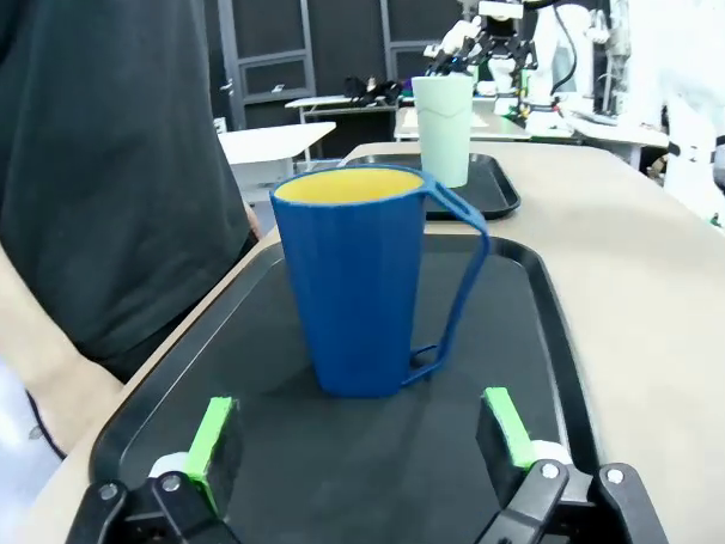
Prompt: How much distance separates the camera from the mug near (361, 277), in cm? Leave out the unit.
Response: 19.5

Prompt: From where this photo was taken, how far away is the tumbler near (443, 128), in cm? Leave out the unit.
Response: 57.0

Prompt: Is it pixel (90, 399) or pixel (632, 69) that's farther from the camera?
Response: pixel (632, 69)

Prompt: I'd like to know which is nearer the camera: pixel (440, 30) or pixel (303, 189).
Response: pixel (303, 189)

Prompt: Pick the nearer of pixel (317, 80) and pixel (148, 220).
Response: pixel (148, 220)

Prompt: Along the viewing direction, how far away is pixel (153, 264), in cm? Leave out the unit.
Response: 37.4

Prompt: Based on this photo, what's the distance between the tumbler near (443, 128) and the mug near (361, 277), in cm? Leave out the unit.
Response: 43.9

